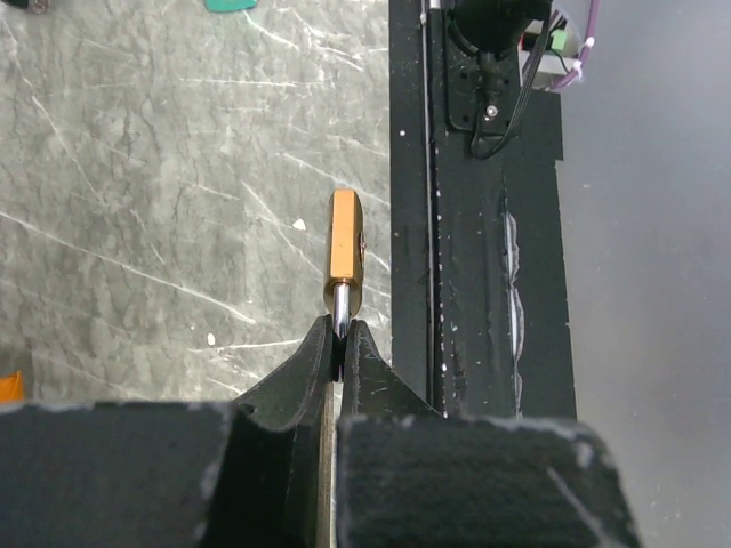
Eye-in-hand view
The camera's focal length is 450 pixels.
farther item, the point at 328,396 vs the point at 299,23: The point at 299,23
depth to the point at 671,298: 16 in
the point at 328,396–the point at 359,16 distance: 15 in
